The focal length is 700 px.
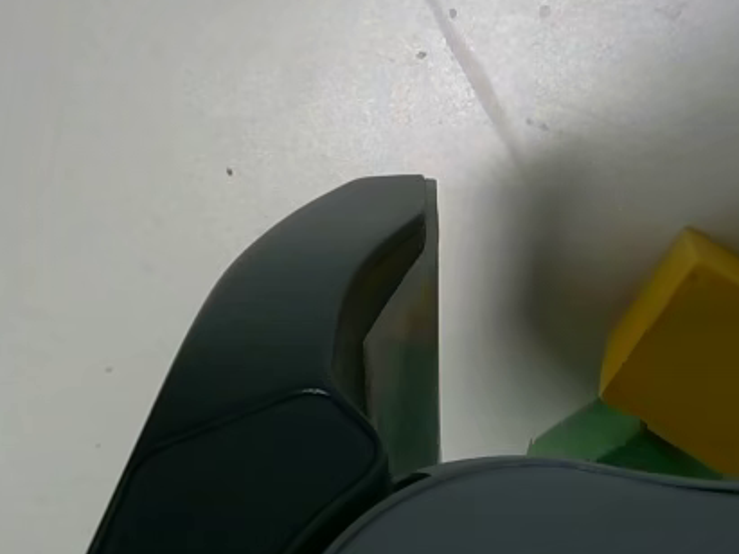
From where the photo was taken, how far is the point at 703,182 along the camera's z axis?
7.03 inches

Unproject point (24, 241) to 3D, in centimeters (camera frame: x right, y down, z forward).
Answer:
(-12.6, -1.3, 26.5)

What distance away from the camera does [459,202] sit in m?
0.203

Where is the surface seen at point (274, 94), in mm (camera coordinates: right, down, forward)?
(-29, -55, 214)

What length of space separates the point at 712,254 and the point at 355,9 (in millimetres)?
117

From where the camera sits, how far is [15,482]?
0.991 feet

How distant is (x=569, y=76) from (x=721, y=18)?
0.128ft

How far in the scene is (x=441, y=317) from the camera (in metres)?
0.215

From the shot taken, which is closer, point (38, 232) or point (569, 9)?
point (569, 9)

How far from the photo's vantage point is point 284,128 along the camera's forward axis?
21.6 cm

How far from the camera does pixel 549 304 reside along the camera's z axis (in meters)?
0.202

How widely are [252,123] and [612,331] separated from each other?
125mm

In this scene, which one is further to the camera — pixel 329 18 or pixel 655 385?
pixel 329 18

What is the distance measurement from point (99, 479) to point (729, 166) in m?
0.252

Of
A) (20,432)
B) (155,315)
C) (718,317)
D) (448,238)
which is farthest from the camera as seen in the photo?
(20,432)

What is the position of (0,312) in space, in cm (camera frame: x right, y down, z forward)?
(-14.2, 1.3, 27.8)

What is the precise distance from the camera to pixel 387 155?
20.7 cm

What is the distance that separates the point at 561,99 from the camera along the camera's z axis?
0.185m

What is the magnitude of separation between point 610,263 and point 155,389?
167mm

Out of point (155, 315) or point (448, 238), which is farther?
point (155, 315)

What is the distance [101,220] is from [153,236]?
21 millimetres

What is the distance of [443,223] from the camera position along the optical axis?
207mm

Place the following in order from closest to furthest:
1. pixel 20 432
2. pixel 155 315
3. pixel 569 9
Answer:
pixel 569 9 < pixel 155 315 < pixel 20 432
